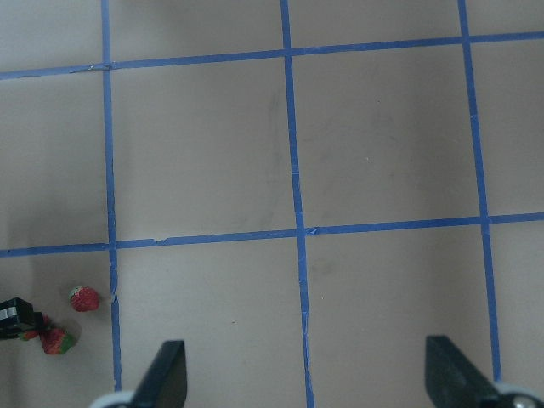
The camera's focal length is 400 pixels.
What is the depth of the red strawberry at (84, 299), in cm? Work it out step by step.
Physical size ≈ 3.1 cm
Opposite edges: (84, 286), (84, 311)
Apparent size = 311 - 286 = 25 px
Depth = focal length * physical size / apparent size = 400 * 3.1 / 25 = 49.6 cm
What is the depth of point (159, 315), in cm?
50.6
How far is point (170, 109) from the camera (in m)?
0.52
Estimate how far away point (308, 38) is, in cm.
52.1
